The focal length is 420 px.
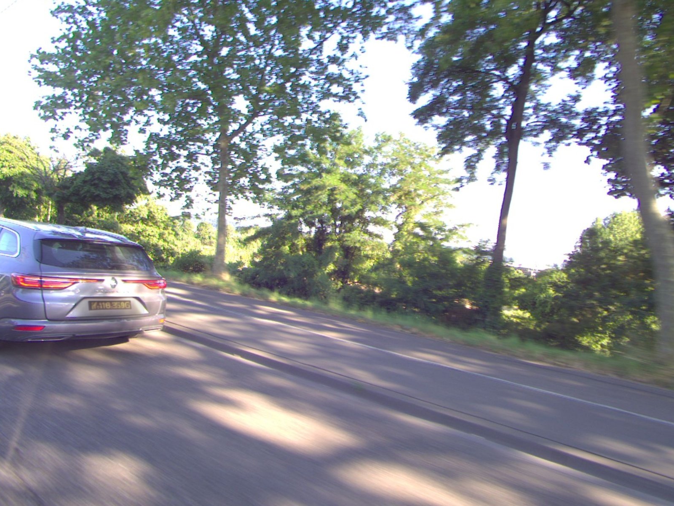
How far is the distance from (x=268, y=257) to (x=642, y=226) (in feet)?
83.3

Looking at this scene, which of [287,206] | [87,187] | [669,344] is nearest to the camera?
[669,344]

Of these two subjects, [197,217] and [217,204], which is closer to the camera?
[217,204]

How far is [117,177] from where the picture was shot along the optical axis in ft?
62.4

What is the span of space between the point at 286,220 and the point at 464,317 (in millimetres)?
17585

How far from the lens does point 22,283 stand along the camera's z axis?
4.17m

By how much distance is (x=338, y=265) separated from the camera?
2649 cm

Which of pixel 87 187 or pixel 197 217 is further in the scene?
pixel 87 187

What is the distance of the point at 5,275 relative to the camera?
14.5ft

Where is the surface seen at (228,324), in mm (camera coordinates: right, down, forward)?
(-1867, 1188, 7222)

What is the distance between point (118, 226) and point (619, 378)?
3019cm

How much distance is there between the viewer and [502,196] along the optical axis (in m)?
13.9

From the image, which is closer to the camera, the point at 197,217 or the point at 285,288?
the point at 197,217

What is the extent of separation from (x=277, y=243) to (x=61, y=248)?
82.4 ft

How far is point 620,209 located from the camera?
42.3 metres

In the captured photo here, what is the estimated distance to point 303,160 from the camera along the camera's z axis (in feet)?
33.3

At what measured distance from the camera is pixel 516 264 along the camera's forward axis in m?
15.2

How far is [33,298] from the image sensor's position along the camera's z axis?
404 centimetres

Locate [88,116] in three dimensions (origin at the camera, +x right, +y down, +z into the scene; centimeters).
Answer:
(-681, -361, 1185)

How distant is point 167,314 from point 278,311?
4.13m

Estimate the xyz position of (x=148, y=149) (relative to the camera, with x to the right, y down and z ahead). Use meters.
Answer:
(-6.25, -3.29, 14.22)

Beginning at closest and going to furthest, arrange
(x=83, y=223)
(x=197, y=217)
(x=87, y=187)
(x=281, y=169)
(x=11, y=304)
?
(x=11, y=304) → (x=281, y=169) → (x=197, y=217) → (x=87, y=187) → (x=83, y=223)

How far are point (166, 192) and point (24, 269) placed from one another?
11.6 metres
